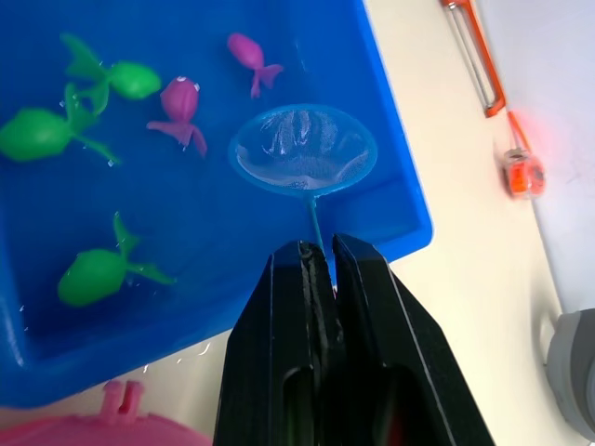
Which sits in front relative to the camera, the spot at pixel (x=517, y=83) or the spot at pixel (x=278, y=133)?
the spot at pixel (x=278, y=133)
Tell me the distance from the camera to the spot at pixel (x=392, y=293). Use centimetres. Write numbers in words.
seven centimetres
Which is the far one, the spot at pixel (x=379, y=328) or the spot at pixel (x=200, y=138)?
the spot at pixel (x=200, y=138)
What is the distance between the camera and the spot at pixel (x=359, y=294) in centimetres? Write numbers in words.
seven centimetres
